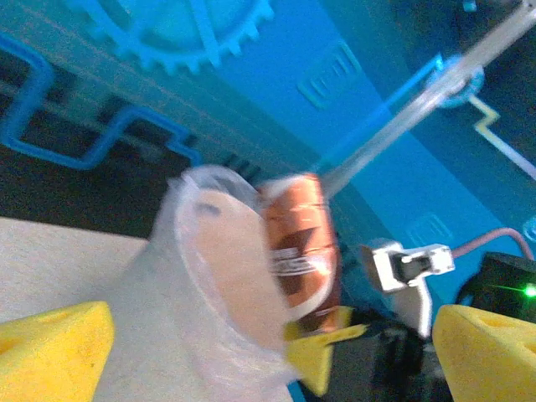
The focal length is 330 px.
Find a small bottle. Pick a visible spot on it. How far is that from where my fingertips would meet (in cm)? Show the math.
Where the fingertips would meet: pixel (272, 320), depth ~ 9.3 cm
Small bottle: pixel (302, 240), depth ~ 24.7 cm
Forward = object depth - fingertip depth = 24.7 - 9.3 = 15.4 cm
Right of the fingertips ~ 2.5 cm
Down from the fingertips ~ -0.4 cm
Straight-line distance = sqrt(forward**2 + right**2 + down**2) = sqrt(15.4**2 + 2.5**2 + (-0.4)**2) = 15.6 cm
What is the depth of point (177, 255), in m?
0.334
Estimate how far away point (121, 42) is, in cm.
42.4
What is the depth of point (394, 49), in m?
0.651
